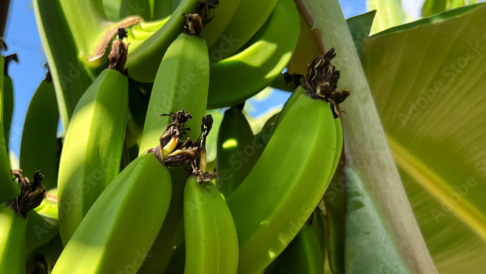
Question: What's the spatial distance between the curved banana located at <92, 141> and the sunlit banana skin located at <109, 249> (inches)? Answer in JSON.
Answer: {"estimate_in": 3.3}

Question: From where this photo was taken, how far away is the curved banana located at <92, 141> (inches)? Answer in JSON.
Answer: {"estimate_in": 18.6}

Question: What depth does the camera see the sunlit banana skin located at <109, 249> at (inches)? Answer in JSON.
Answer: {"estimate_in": 16.6}

